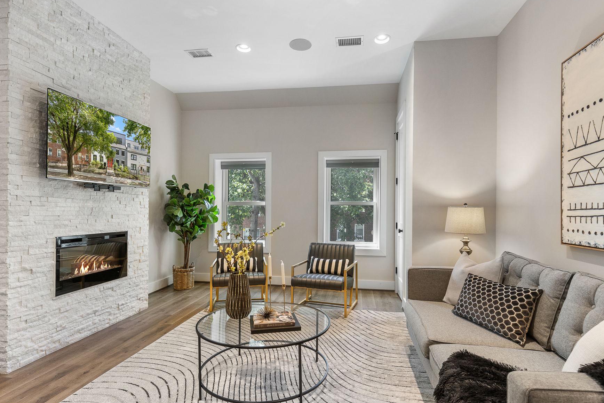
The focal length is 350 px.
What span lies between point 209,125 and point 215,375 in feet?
13.4

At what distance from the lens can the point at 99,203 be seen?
3.47 metres

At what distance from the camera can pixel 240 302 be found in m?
2.48

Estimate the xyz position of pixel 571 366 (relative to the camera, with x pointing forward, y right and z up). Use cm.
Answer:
(141, 107, -66)

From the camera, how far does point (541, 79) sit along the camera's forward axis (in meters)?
2.65

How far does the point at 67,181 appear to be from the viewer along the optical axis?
306 centimetres

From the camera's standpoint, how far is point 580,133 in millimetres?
2140

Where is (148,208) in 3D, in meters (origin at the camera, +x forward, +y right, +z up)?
(4.46, -1.92, -0.09)

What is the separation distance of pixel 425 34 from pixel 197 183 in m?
3.93

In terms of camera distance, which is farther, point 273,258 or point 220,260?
point 273,258

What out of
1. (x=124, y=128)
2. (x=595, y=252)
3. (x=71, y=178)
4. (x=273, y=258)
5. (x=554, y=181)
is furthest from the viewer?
(x=273, y=258)

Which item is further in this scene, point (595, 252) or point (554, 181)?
point (554, 181)

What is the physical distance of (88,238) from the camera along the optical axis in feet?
10.8

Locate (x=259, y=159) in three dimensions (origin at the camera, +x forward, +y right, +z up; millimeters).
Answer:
(5637, -672, 677)

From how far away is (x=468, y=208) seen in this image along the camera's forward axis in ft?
10.3

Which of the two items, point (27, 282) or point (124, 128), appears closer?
point (27, 282)

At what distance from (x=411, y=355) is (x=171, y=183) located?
12.8 feet

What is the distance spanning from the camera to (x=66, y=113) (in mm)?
2910

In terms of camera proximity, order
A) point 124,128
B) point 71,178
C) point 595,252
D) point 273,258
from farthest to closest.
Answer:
point 273,258
point 124,128
point 71,178
point 595,252

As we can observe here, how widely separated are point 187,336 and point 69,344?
976 mm

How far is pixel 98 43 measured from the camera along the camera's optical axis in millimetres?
3435

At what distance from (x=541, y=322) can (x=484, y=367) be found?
0.69m

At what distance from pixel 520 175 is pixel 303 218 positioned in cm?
308
